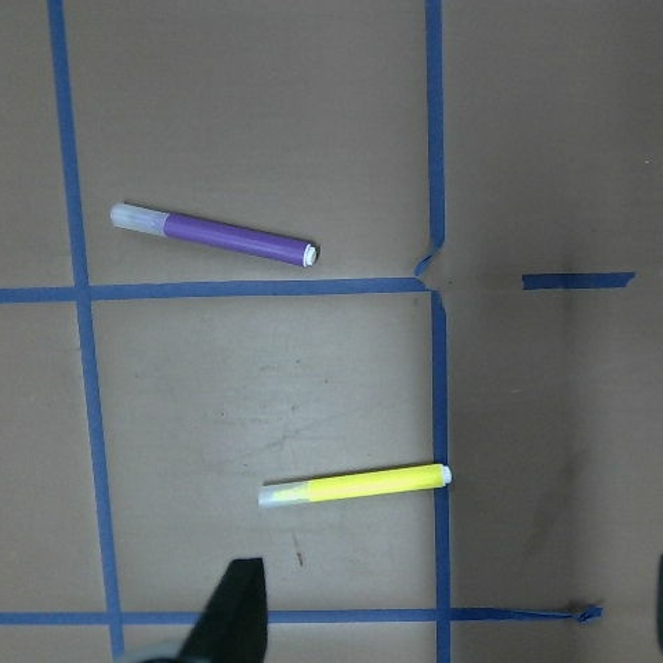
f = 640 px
[INFO] hand lateral shift for the purple white-capped pen: 17.3 cm left.
[INFO] the purple white-capped pen up/down offset (gripper frame): 10.1 cm up.
[INFO] the purple white-capped pen depth along approach from the jaw tips: 26.7 cm.
